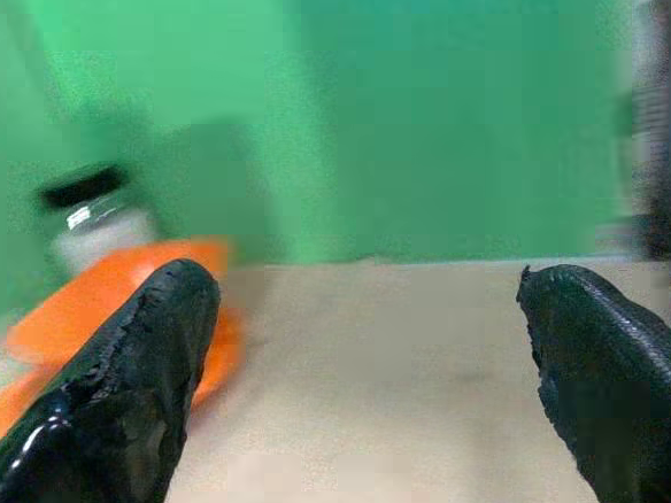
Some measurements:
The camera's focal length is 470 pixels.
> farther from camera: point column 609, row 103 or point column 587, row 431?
Point column 609, row 103
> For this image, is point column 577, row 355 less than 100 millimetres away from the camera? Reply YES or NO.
YES
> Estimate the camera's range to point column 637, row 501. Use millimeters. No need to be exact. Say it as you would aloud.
Sixty-six millimetres
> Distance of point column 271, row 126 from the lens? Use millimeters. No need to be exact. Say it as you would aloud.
Four hundred sixty-four millimetres
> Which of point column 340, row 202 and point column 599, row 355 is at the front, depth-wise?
Point column 599, row 355
